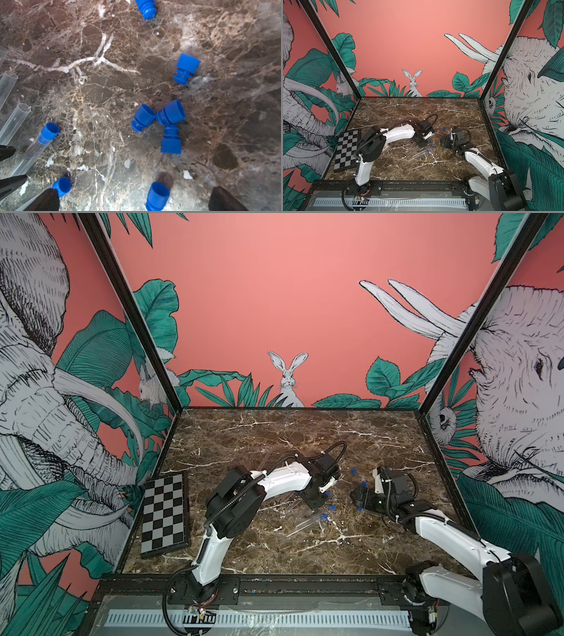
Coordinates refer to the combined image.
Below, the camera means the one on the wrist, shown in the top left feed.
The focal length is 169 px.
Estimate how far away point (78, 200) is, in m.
0.17
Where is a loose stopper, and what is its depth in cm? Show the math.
Pixel: (157, 198)
Edge pixels: (147, 195), (166, 203)
Span in pixels = √((166 - 147)² + (203 - 195)²) = 21 px
Physical span ≈ 1.5 cm
Distance = focal length · physical span / span in pixels = 169 · 1.5 / 21 = 12.1 cm
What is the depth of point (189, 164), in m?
0.13
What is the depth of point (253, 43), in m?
0.12
